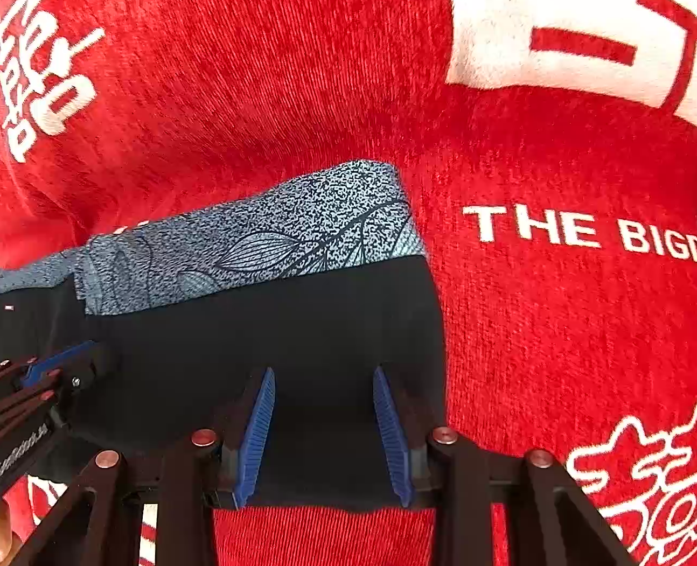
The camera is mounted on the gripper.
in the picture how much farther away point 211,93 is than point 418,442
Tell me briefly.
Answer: 3.7 inches.
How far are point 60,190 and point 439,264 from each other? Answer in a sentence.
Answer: They're about 14.0 inches apart.
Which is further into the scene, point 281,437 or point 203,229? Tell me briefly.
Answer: Farther: point 203,229
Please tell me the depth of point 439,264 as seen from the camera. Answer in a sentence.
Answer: That's 8.0 inches.
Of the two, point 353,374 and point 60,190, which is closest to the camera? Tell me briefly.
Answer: Point 353,374, it seems.
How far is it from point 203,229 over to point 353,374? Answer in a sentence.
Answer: That's roughly 4.5 inches.
